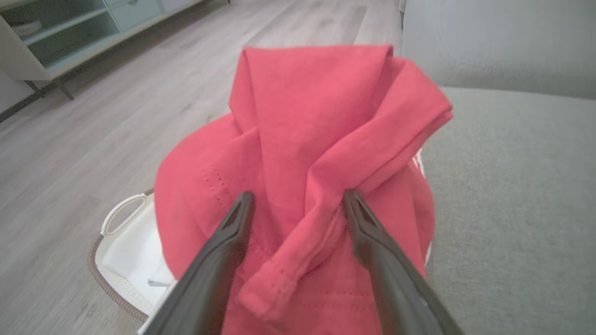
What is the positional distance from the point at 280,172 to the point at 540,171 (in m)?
0.23

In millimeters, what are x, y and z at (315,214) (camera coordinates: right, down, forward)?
(7, 14, 87)

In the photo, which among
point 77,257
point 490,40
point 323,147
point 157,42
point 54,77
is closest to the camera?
point 323,147

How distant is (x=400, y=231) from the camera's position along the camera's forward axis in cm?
9.6

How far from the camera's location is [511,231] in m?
0.16

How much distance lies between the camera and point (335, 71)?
0.352 ft

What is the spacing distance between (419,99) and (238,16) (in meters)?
2.42

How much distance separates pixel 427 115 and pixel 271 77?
0.07m

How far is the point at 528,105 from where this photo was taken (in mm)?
255

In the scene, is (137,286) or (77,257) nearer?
(137,286)

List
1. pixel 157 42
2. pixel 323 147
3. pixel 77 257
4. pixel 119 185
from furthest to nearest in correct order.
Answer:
pixel 157 42
pixel 119 185
pixel 77 257
pixel 323 147

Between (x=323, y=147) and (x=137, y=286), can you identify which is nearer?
(x=323, y=147)

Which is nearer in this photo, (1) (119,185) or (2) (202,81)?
(1) (119,185)

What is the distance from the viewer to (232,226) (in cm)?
8.1

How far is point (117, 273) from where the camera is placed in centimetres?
45.5

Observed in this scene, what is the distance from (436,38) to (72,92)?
1.91 m

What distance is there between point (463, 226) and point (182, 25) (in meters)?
2.57

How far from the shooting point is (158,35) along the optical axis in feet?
6.14

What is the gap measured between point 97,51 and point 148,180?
1221 mm

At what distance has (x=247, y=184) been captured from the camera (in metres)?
0.10

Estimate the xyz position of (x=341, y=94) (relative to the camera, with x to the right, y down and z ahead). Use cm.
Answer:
(2.0, -3.7, 10.1)

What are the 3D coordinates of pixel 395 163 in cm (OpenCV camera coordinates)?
(4.2, -0.6, 9.8)

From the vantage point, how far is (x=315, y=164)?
0.314 feet
